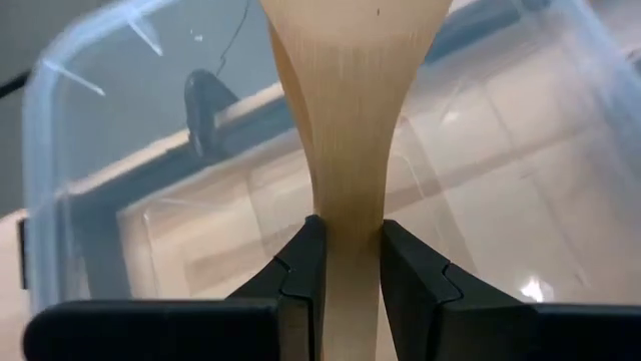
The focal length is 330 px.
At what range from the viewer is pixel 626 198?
7.98 inches

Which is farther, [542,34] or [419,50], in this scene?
[542,34]

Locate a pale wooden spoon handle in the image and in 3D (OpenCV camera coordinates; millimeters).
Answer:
(348, 150), at (7, -9, 88)

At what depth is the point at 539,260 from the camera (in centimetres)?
20.6

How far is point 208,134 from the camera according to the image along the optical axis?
264 millimetres

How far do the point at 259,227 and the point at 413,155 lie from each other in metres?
0.13

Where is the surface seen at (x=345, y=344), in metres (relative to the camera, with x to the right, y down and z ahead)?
(0.008, 0.059, 0.120)

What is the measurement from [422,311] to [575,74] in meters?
0.24

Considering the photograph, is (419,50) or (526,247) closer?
(419,50)

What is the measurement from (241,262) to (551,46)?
281mm

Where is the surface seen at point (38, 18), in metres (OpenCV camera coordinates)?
(-1.564, -0.908, 1.768)

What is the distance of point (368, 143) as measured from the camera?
0.09 metres

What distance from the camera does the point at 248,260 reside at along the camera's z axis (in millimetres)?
251

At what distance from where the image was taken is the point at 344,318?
11.2 centimetres

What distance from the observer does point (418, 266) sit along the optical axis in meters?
0.07

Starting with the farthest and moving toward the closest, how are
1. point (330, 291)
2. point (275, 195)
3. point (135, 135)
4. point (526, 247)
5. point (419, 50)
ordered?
point (135, 135), point (275, 195), point (526, 247), point (330, 291), point (419, 50)

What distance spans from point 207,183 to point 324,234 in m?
0.21

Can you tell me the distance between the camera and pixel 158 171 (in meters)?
0.28
